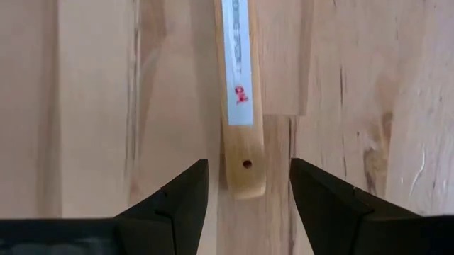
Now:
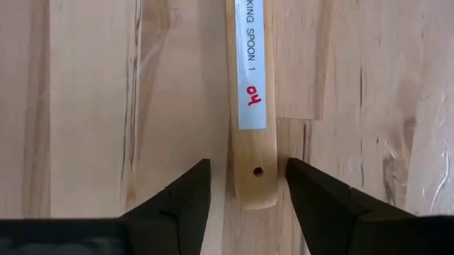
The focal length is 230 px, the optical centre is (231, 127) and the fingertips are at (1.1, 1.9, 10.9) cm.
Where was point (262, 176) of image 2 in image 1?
[251, 168]
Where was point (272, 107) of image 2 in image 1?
[258, 105]
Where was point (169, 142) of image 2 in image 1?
[168, 141]
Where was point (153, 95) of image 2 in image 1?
[152, 97]
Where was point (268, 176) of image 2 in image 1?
[256, 167]
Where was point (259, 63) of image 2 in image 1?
[245, 65]
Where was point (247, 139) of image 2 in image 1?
[237, 135]
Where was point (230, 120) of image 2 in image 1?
[221, 118]
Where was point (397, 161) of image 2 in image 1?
[377, 153]
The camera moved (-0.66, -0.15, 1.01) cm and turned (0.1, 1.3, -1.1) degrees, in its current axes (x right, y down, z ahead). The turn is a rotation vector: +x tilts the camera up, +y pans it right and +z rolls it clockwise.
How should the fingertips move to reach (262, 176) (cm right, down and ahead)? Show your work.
In image 1: (251, 168)
Lens distortion: small
Without the rotation = (251, 168) rotated by (-0.1, -1.3, 1.1) degrees = (245, 169)
Shift in x = 245 - 262 = -17 px
Pixels from centre = 245 - 231 = 14 px
Depth = (focal length * move right - pixels from centre * move ahead) / shift = (230 * (-0.66) - 14 * 1.01) / (-17) = (-151.8 - 14.14) / (-17) = -165.94 / (-17) = 9.8 cm
Right of the camera = (x - centre x) * depth / focal length = (262 - 231) * 9.8 / 230 = 1.3 cm
Down from the camera = (y - centre y) * depth / focal length = (176 - 127) * 9.8 / 230 = 2.1 cm
Offset = (right, down, depth) - fingertips = (1.3, 2.1, 9.8) - (1.1, 1.9, 10.9) = (0.2, 0.2, -1.1) cm
Between the fingers? yes
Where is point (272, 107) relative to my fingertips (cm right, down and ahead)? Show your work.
In image 1: (258, 105)
Lens distortion: small
Without the rotation = (258, 105) rotated by (-0.1, -1.3, 1.1) degrees = (253, 106)
Shift in x = 253 - 272 = -19 px
Pixels from centre = 253 - 231 = 22 px
Depth = (focal length * move right - pixels from centre * move ahead) / shift = (230 * (-0.66) - 22 * 1.01) / (-19) = (-151.8 - 22.22) / (-19) = -174.02 / (-19) = 9.2 cm
Right of the camera = (x - centre x) * depth / focal length = (272 - 231) * 9.2 / 230 = 1.6 cm
Down from the camera = (y - centre y) * depth / focal length = (107 - 127) * 9.2 / 230 = -0.8 cm
Offset = (right, down, depth) - fingertips = (1.6, -0.8, 9.2) - (1.1, 1.9, 10.9) = (0.5, -2.7, -1.7) cm
Between the fingers? no
